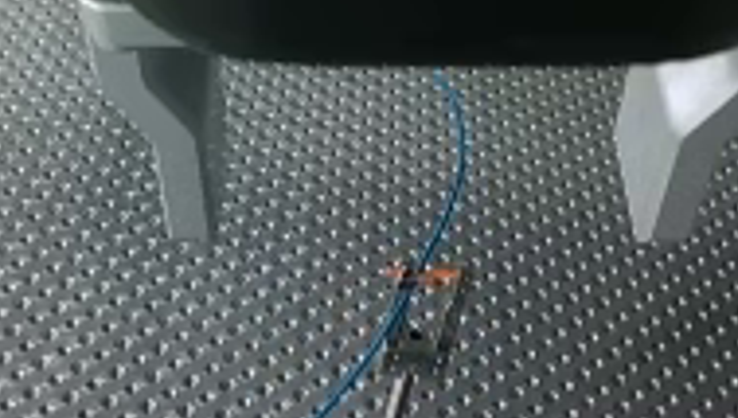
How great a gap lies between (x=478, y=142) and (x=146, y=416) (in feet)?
1.083

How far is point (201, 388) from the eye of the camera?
2.094 feet

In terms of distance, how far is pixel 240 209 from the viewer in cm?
74.8

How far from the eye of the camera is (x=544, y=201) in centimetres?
79.9

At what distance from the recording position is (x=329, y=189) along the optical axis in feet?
2.541

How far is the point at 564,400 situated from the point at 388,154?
22.3 centimetres

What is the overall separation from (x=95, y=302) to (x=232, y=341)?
0.081 m

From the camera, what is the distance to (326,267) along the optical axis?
721 millimetres

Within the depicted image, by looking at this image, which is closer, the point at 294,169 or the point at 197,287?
the point at 197,287

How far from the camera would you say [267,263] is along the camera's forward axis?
0.714 metres

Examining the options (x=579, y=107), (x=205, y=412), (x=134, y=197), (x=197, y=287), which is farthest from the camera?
(x=579, y=107)

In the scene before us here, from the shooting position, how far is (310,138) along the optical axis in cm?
81.0

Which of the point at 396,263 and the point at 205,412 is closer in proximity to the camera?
the point at 205,412

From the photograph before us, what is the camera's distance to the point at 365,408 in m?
0.645

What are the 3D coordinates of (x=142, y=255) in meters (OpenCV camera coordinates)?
(-0.135, 0.028, 0.704)

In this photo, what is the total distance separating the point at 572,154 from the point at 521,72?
0.098 meters

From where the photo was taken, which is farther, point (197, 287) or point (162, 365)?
point (197, 287)

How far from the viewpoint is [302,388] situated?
0.649 meters

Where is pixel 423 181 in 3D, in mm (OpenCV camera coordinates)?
(37, -18, 796)

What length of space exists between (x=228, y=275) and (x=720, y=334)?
0.300 metres

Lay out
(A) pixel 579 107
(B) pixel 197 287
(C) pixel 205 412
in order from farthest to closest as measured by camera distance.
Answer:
1. (A) pixel 579 107
2. (B) pixel 197 287
3. (C) pixel 205 412

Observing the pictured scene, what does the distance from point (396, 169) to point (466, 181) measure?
4.8cm

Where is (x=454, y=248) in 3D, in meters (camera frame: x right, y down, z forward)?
(0.054, 0.025, 0.750)
